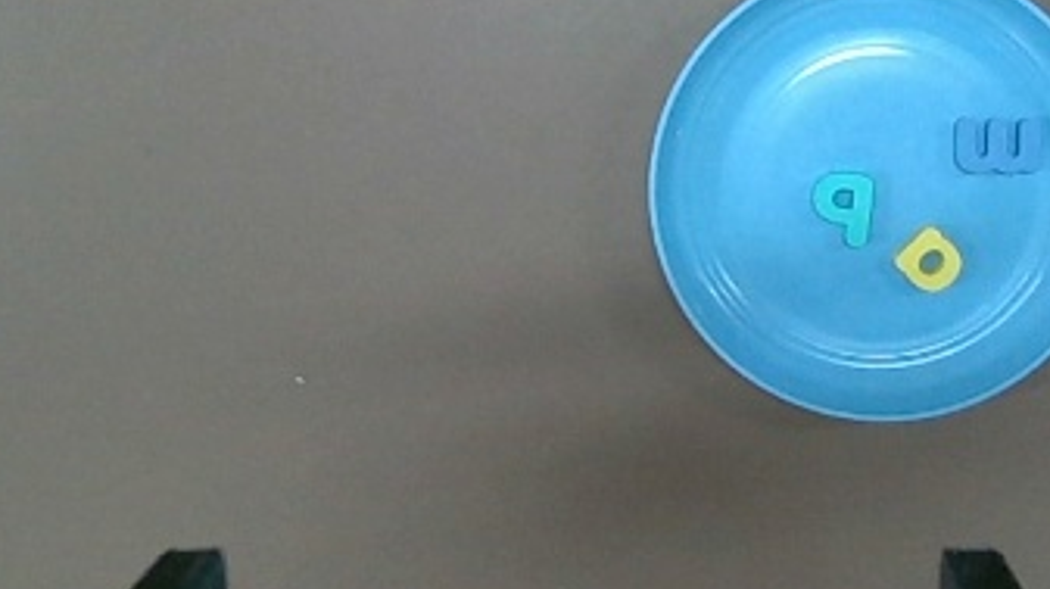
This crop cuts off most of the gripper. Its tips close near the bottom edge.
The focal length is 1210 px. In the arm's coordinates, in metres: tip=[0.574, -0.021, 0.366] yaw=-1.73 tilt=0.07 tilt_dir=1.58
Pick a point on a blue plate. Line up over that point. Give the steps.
Blue plate: pixel (886, 176)
Where the gripper would land: (700, 179)
Error right in the picture ≈ 0.081 m
Error up in the picture ≈ 0.000 m
Picture right, in the arm's axes = (cos(yaw), sin(yaw)) = (cos(-1.73), sin(-1.73)) = (-0.159, -0.987)
Picture up, in the arm's axes = (-sin(yaw), cos(yaw)) = (0.987, -0.159)
Move = error right * picture right + error up * picture up = 0.081 * (-0.159, -0.987) + 0.000 * (0.987, -0.159) = (-0.013, -0.080) m
Goal = tip + move = (0.574, -0.021) + (-0.013, -0.080) = (0.561, -0.101) m
Length of the move = sqrt((-0.013)^2 + (-0.080)^2) = 0.081 m
Lined up to begin with (within 0.02 m)? 0.081 >= 0.02, so no
